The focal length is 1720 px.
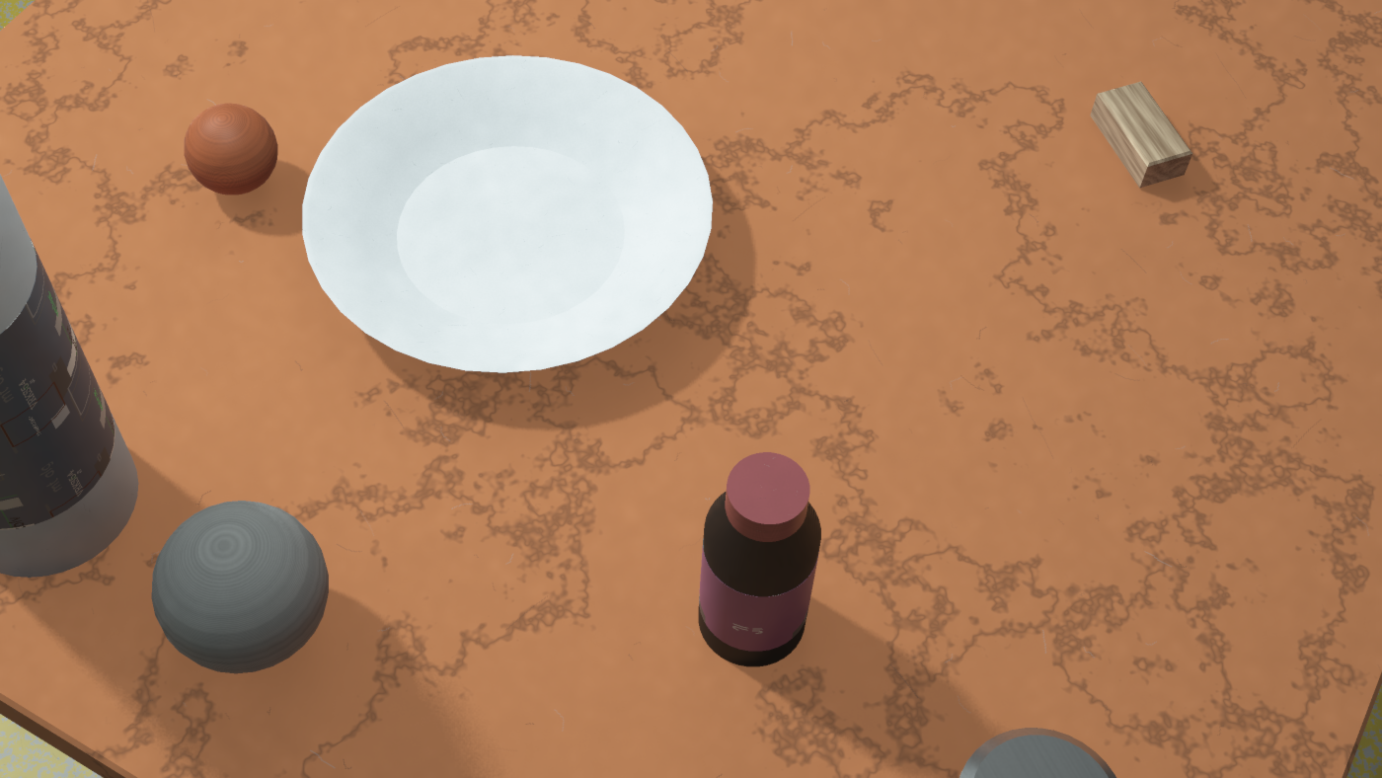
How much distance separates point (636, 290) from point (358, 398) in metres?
0.133

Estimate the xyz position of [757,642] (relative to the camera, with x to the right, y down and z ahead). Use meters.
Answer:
(0.026, 0.099, 0.674)

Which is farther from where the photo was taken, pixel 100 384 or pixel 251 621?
pixel 100 384

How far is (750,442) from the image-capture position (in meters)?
0.752

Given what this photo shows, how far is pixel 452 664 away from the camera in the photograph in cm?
69.0

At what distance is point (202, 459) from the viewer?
0.740 meters

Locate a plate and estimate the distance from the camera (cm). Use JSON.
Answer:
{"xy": [506, 213], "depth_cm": 81.5}

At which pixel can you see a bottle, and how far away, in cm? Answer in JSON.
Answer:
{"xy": [758, 562], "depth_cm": 62.8}

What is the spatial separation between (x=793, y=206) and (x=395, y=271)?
191 mm

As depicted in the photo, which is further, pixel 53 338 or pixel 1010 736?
pixel 53 338

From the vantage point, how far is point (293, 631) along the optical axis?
2.143 feet

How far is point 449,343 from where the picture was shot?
0.759m

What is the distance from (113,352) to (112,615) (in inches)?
5.17

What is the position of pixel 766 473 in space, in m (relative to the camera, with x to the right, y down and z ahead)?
(0.027, 0.030, 0.622)

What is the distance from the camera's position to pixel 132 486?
2.369 feet

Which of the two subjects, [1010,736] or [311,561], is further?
[311,561]

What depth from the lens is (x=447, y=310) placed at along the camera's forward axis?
2.567ft

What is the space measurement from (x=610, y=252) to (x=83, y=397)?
252mm

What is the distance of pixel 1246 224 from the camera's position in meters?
0.829
